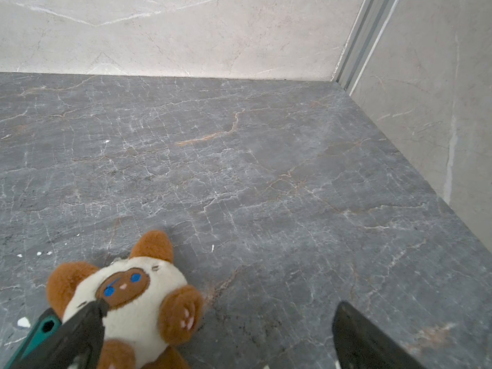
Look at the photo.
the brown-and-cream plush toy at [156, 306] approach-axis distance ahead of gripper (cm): 2.5
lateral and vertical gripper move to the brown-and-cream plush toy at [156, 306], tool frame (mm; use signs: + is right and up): (-41, -31)
